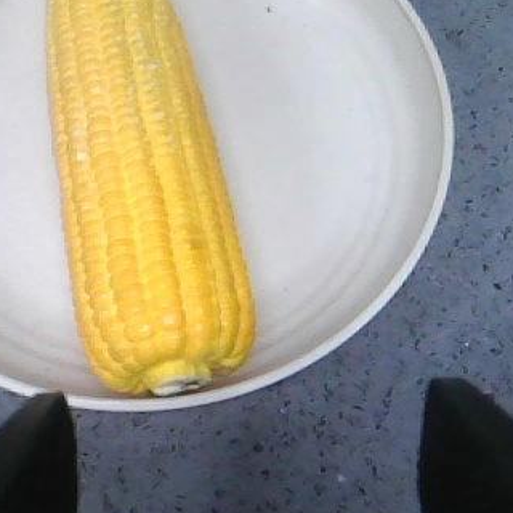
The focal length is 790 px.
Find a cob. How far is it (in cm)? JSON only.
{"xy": [162, 297], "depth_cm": 20.0}
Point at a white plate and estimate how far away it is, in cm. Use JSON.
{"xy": [323, 79], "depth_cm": 28.4}
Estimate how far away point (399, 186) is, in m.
0.26
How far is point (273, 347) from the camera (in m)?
0.24
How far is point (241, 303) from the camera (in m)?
0.21
